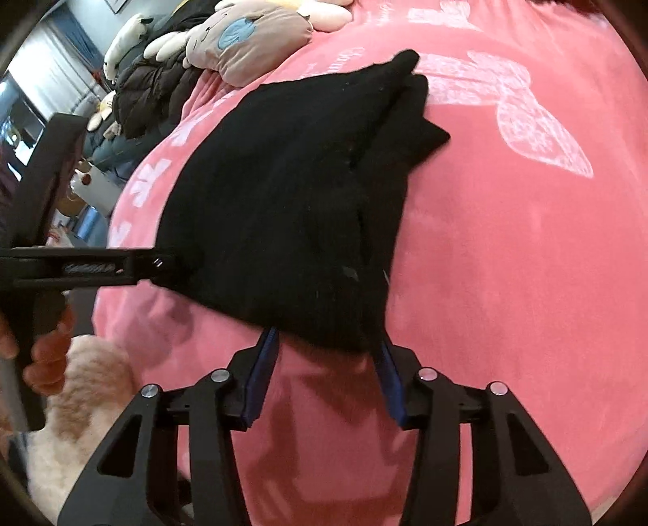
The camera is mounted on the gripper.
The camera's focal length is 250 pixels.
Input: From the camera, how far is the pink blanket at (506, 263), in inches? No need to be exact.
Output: approx. 5 in
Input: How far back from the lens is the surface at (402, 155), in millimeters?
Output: approx. 152 mm
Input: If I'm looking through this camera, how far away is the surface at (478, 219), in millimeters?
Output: approx. 131 mm
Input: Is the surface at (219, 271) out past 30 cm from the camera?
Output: no
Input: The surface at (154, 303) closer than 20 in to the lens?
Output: yes
